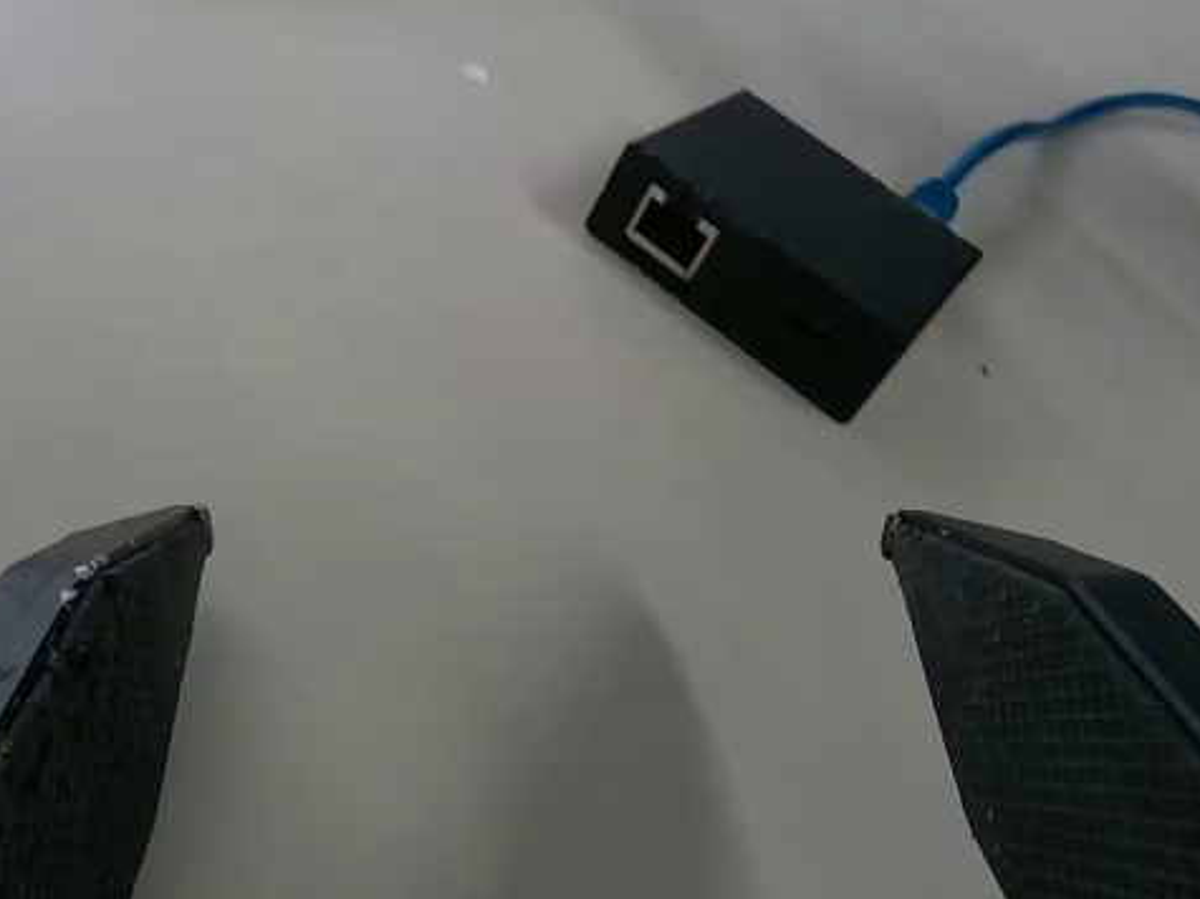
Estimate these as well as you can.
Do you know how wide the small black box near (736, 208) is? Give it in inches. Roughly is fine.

2

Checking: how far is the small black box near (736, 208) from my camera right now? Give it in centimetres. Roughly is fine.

16

